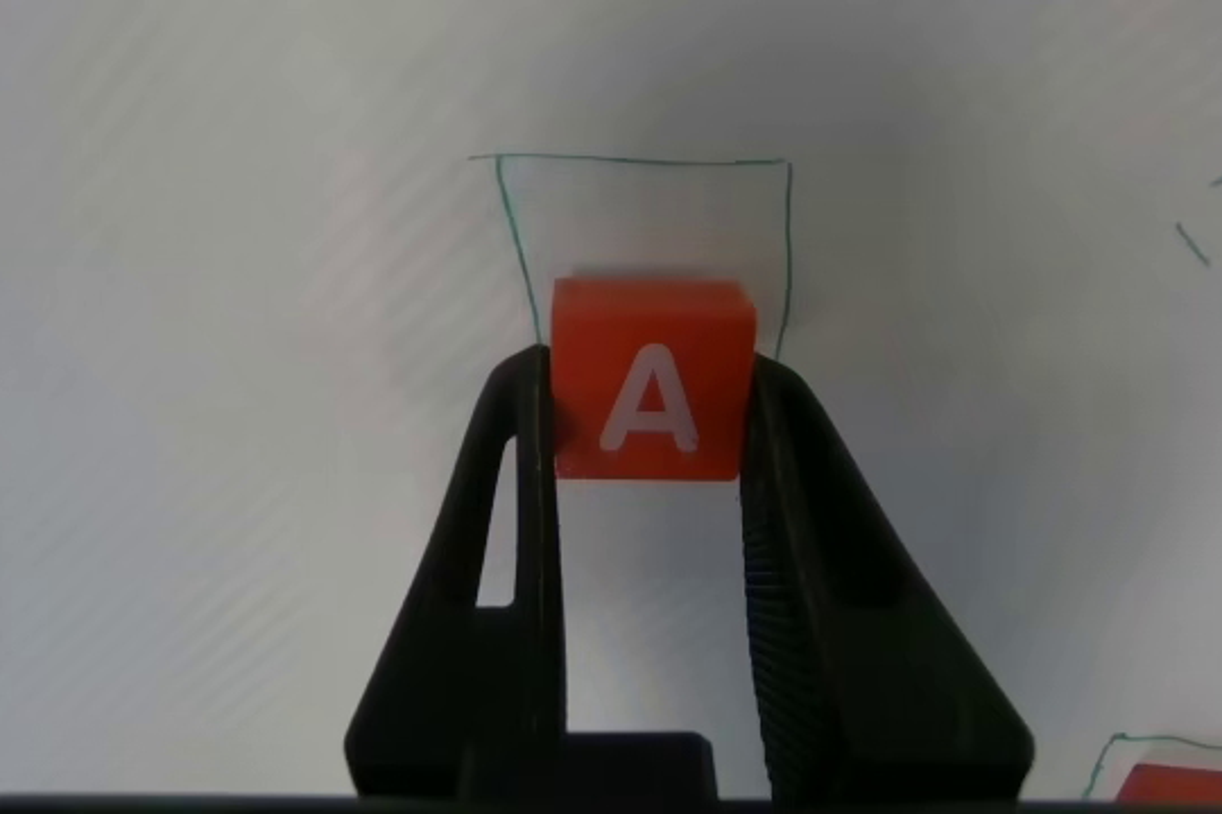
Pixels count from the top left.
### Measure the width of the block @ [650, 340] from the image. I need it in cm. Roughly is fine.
That'd be about 3 cm.

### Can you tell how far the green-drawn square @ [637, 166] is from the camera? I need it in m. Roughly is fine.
0.12 m.

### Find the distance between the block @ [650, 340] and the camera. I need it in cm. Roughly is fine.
The camera is 11 cm from the block @ [650, 340].

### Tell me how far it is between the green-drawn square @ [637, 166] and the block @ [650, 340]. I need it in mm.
~33 mm

